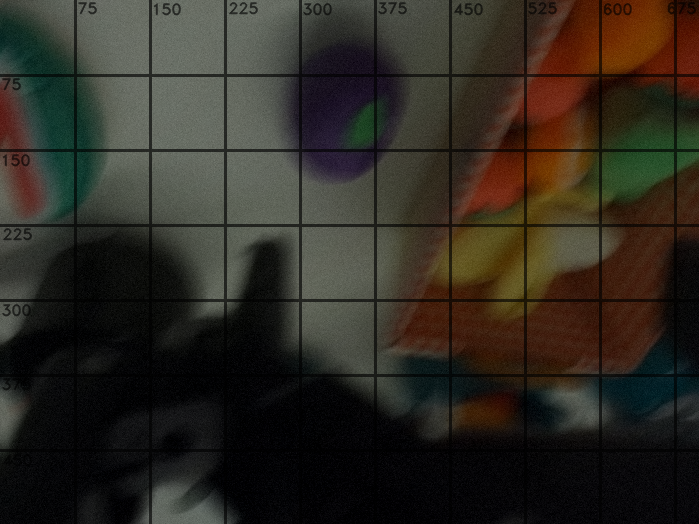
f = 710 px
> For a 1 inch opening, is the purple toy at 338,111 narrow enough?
no
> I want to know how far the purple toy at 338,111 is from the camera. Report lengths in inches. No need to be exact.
Approximately 14 inches.
